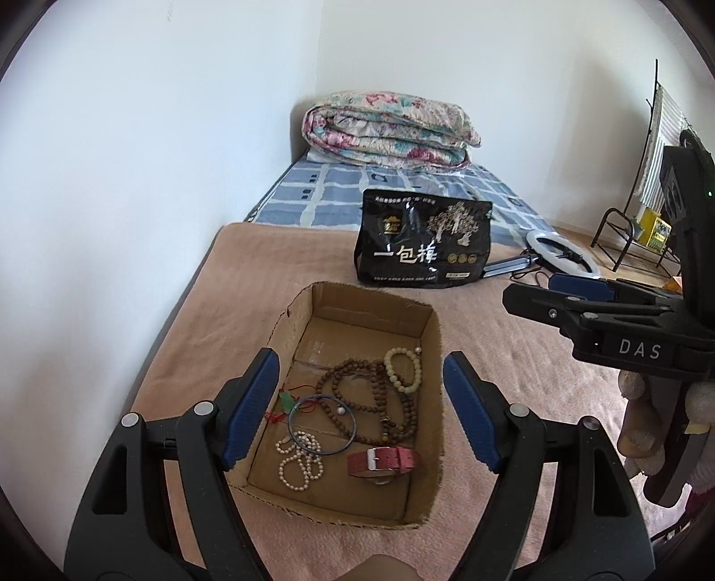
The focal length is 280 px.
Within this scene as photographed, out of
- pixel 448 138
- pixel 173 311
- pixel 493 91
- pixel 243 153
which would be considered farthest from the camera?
pixel 493 91

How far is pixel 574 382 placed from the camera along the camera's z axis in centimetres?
31.0

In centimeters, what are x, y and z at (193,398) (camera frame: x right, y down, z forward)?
(-19.0, 13.5, 25.5)

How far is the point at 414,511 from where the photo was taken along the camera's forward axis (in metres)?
0.172

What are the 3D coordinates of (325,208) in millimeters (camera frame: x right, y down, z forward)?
(-85, -189, 698)

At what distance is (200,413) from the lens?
0.229ft

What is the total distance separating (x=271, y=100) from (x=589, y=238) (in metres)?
2.399

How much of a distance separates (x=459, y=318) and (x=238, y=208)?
0.539 m

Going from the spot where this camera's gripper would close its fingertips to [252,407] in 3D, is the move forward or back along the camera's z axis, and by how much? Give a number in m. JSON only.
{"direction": "back", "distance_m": 0.047}

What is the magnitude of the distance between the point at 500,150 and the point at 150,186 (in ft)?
5.857

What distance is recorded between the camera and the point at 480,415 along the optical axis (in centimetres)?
7.5

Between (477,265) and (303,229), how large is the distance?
1.144ft

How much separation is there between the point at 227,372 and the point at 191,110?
407mm

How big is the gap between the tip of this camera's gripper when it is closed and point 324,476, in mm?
176

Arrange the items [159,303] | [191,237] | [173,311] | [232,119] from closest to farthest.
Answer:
1. [159,303]
2. [173,311]
3. [191,237]
4. [232,119]

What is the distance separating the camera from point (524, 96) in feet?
3.863

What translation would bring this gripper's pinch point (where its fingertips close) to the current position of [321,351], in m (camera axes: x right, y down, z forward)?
(-0.046, 0.052, 0.200)

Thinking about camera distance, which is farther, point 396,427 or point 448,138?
point 448,138

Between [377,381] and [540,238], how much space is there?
686 mm

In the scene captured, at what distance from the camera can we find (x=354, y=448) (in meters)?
0.241

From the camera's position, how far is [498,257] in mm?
566

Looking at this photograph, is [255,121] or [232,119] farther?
[255,121]

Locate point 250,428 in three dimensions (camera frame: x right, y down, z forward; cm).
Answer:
(-3.7, 5.0, 7.9)

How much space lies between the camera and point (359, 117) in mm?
937

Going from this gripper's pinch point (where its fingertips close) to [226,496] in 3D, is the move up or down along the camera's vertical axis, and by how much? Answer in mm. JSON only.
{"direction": "down", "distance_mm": 18}

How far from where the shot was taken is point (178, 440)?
0.057 metres
